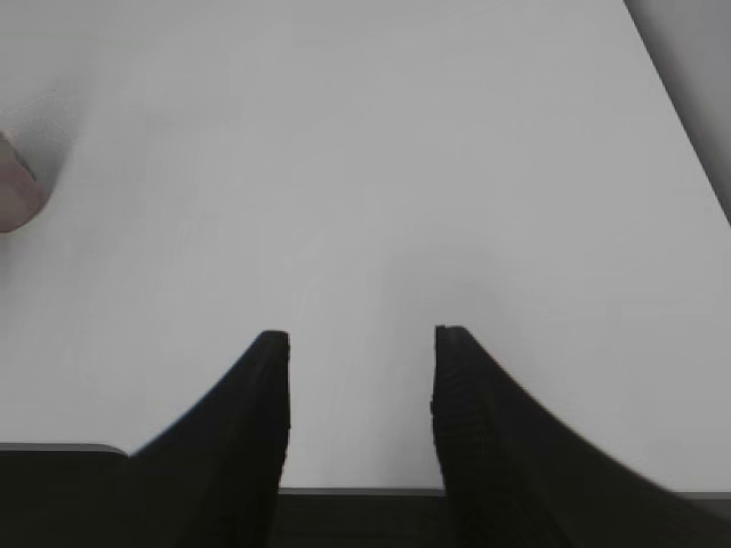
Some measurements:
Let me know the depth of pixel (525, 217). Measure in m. 0.444 m.
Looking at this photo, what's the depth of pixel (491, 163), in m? 0.477 m.
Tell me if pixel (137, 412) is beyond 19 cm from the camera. Yes.
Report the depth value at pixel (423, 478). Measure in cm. 33.5 cm.
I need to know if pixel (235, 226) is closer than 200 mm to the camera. No.
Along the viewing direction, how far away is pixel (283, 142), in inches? 19.5 in.
